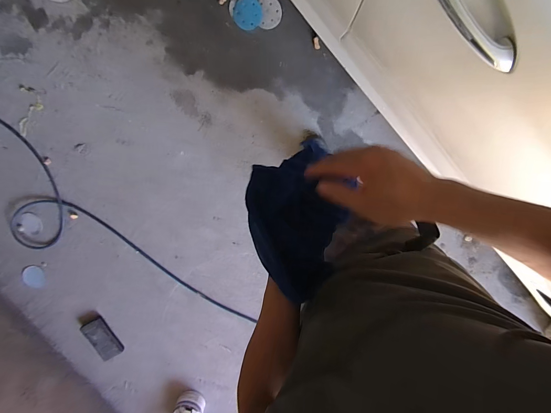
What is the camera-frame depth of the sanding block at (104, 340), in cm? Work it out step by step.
Edge pixels: (88, 321), (115, 356)
Real size across the line of sight ≈ 20.7 cm
Apparent size = √((115 − 88)² + (356 − 321)²) = 44 px
Focal length ≈ 300 px
Depth = focal length × real size ÷ apparent size = 300 × 20.7 ÷ 44 = 141.1 cm
